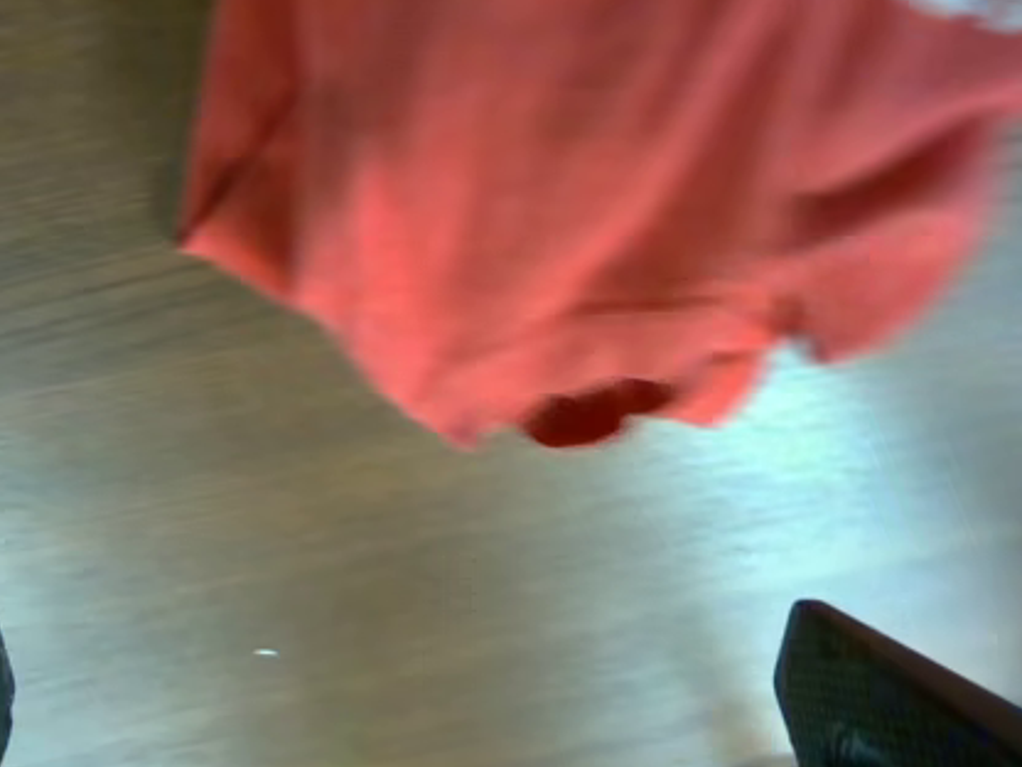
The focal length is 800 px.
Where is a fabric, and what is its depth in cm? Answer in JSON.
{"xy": [598, 151], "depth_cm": 17.3}
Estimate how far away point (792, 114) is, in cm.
16.5
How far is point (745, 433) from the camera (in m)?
0.30
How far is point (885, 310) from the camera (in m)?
0.20
